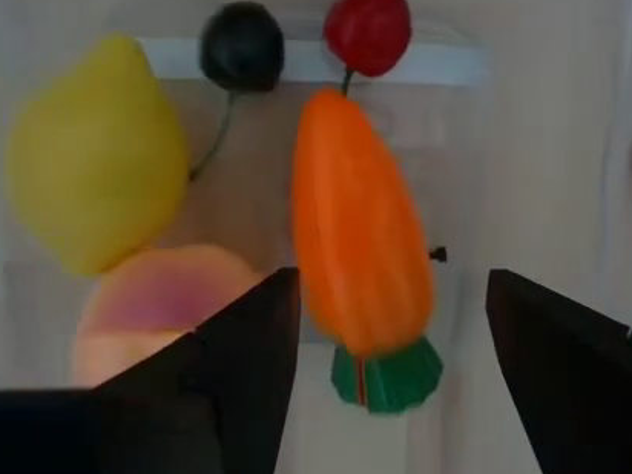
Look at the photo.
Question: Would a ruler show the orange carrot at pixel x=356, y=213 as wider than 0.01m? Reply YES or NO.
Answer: YES

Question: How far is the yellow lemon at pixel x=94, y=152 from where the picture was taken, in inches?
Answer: 4.4in

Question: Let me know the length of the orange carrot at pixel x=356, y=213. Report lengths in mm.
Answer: 82mm

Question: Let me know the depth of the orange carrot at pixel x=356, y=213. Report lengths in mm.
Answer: 117mm

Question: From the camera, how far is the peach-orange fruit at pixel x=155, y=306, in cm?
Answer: 11.9cm

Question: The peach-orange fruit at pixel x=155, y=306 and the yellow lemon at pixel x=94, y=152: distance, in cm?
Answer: 3.8cm

